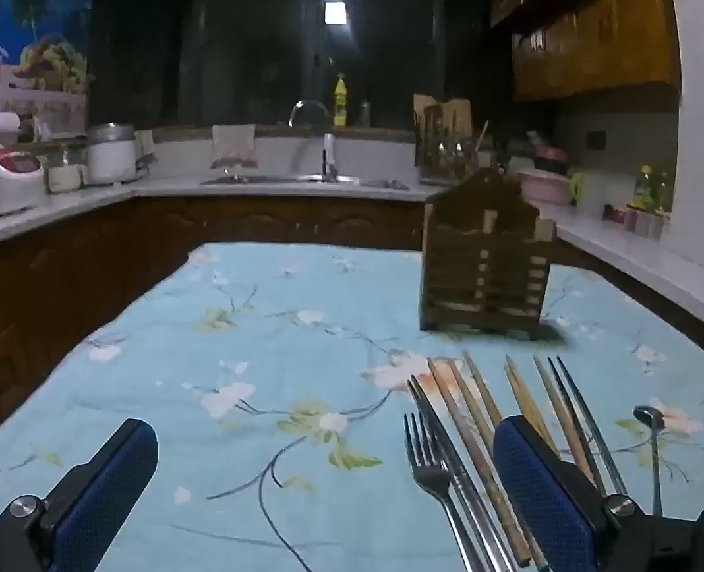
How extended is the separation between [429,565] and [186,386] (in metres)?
0.234

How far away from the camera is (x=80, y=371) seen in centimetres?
30.3

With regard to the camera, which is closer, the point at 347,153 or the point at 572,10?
the point at 572,10

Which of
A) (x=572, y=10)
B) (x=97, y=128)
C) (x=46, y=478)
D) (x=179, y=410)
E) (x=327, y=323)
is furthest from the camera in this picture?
(x=97, y=128)

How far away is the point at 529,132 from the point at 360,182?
104.1 centimetres

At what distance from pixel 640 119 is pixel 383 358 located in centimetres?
159.8

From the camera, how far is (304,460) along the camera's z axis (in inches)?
9.65

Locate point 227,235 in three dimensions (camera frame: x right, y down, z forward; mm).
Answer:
(-472, -195, 1491)

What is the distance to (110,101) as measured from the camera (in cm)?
194.0

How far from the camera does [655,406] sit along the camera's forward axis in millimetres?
303

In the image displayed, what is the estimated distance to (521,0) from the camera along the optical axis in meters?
1.370

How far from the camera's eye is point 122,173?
167.3 centimetres

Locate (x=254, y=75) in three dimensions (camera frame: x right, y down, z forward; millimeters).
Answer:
(-506, -1149, 1954)

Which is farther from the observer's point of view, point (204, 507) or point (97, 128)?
point (97, 128)

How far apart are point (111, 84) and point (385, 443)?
8.404 ft

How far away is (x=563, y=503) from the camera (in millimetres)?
68

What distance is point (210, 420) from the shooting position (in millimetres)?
272

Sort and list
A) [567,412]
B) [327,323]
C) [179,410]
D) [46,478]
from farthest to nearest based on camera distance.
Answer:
[327,323], [567,412], [179,410], [46,478]

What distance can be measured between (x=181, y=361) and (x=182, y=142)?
191.6cm

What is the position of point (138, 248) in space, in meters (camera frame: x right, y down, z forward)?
(-0.870, -0.161, 1.500)

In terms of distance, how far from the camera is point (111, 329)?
15.29 inches

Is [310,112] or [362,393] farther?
[310,112]

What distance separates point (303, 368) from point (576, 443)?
0.793ft
